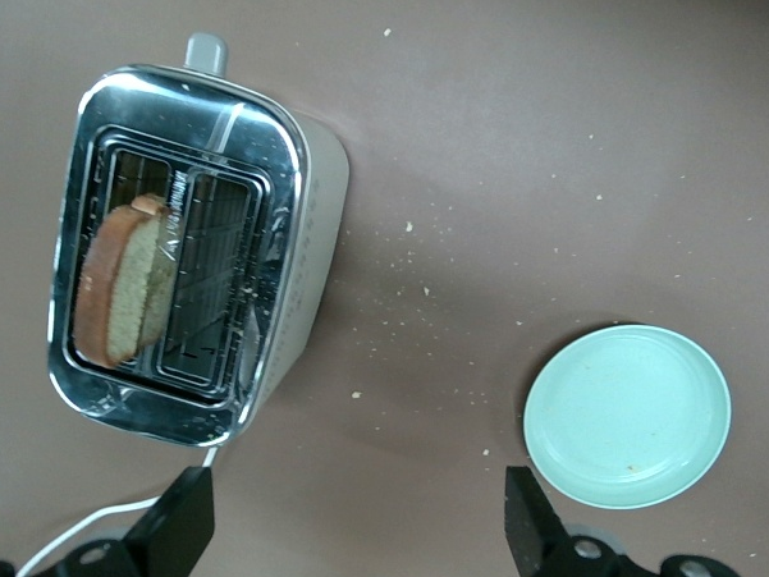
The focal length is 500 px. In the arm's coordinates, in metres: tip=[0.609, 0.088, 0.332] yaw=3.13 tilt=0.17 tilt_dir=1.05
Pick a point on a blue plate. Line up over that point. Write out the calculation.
Blue plate: at (627, 412)
Spot straight below the gripper: (410, 270)
Error right in the image ≈ 0.220 m
Error up in the image ≈ -0.147 m
Image right, in the arm's axes = (cos(yaw), sin(yaw)) = (cos(3.13), sin(3.13)) = (-1.000, 0.012)
Image up, in the arm's axes = (-sin(yaw), cos(yaw)) = (-0.012, -1.000)
Move = error right × image right + error up × image up = 0.220 × (-1.000, 0.012) + (-0.147) × (-0.012, -1.000) = (-0.218, 0.150) m
Goal = tip + move = (0.609, 0.088) + (-0.218, 0.150) = (0.391, 0.238) m
Distance to move = √((-0.218)² + 0.150²) = 0.265 m
Lined up already (within 0.02 m)? 0.265 ≥ 0.02, so no
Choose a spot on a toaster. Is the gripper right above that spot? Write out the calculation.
Toaster: at (250, 174)
Spot straight below the gripper: (410, 270)
Error right in the image ≈ -0.088 m
Error up in the image ≈ 0.098 m
Image right, in the arm's axes = (cos(yaw), sin(yaw)) = (cos(3.13), sin(3.13)) = (-1.000, 0.012)
Image up, in the arm's axes = (-sin(yaw), cos(yaw)) = (-0.012, -1.000)
Move = error right × image right + error up × image up = -0.088 × (-1.000, 0.012) + 0.098 × (-0.012, -1.000) = (0.087, -0.099) m
Goal = tip + move = (0.609, 0.088) + (0.087, -0.099) = (0.696, -0.011) m
Distance to move = √(0.087² + (-0.099)²) = 0.132 m
Lined up (within 0.02 m)? 0.132 ≥ 0.02, so no
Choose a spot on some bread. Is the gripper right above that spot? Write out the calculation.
Bread: at (127, 274)
Spot straight below the gripper: (410, 270)
Error right in the image ≈ -0.154 m
Error up in the image ≈ 0.043 m
Image right, in the arm's axes = (cos(yaw), sin(yaw)) = (cos(3.13), sin(3.13)) = (-1.000, 0.012)
Image up, in the arm's axes = (-sin(yaw), cos(yaw)) = (-0.012, -1.000)
Move = error right × image right + error up × image up = -0.154 × (-1.000, 0.012) + 0.043 × (-0.012, -1.000) = (0.153, -0.045) m
Goal = tip + move = (0.609, 0.088) + (0.153, -0.045) = (0.762, 0.043) m
Distance to move = √(0.153² + (-0.045)²) = 0.159 m
Lined up (within 0.02 m)? 0.159 ≥ 0.02, so no
